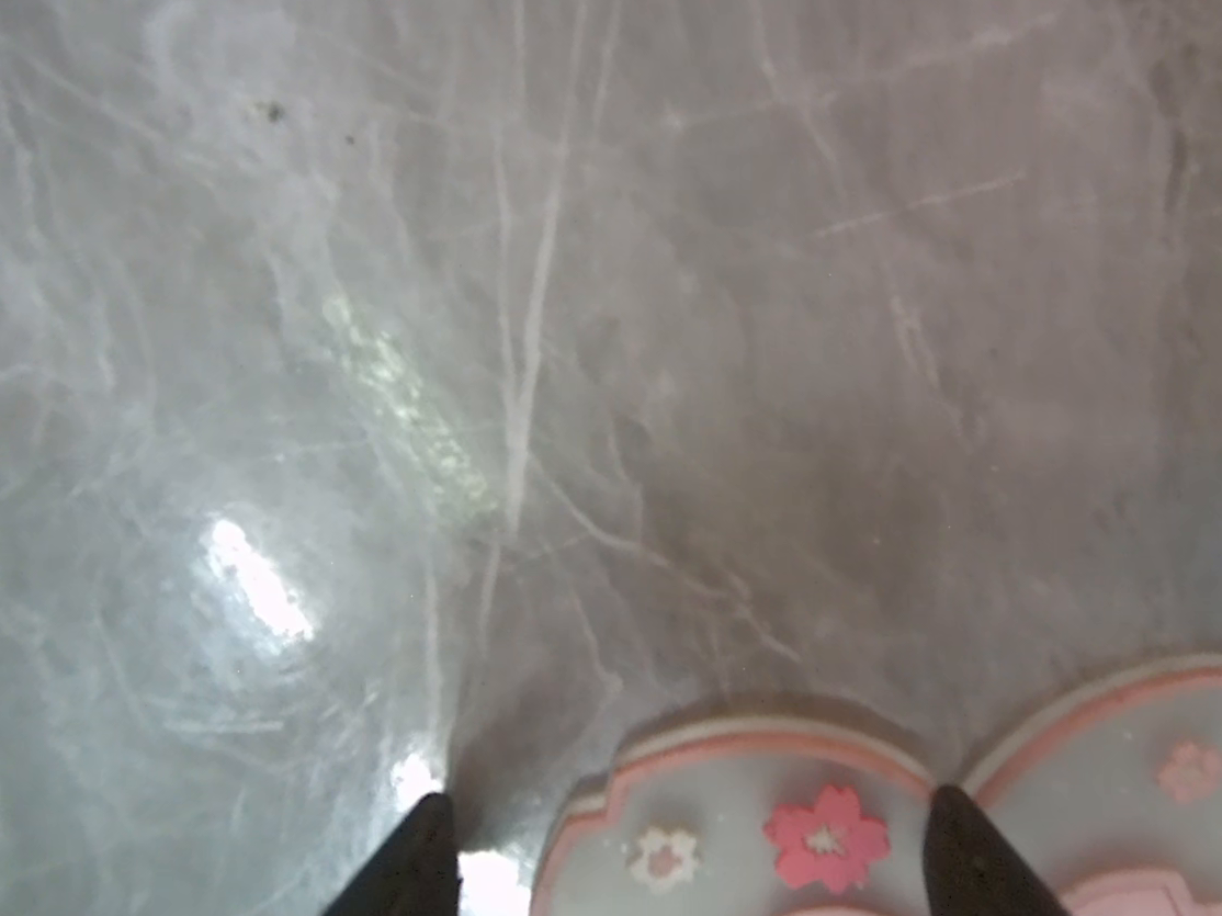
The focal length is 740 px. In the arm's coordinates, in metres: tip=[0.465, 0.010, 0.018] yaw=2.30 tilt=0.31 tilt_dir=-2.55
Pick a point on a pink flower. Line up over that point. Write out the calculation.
Pink flower: pixel (830, 840)
Where the gripper would land: (695, 818)
Gap right in the picture ~ 0.018 m
Gap up in the picture ~ -0.004 m
Picture right, in the arm's axes = (cos(yaw), sin(yaw)) = (cos(2.30), sin(2.30)) = (-0.666, 0.746)
Picture up, in the arm's axes = (-sin(yaw), cos(yaw)) = (-0.746, -0.666)
Move = gap right * picture right + gap up * picture up = 0.018 * (-0.666, 0.746) + (-0.004) * (-0.746, -0.666) = (-0.009, 0.016) m
New position = tip + move = (0.465, 0.010) + (-0.009, 0.016) = (0.456, 0.026) m
Length of the move = sqrt((-0.009)**2 + 0.016**2) = 0.018 m
Already lined up (within 0.02 m)? 0.018 < 0.02, so yes
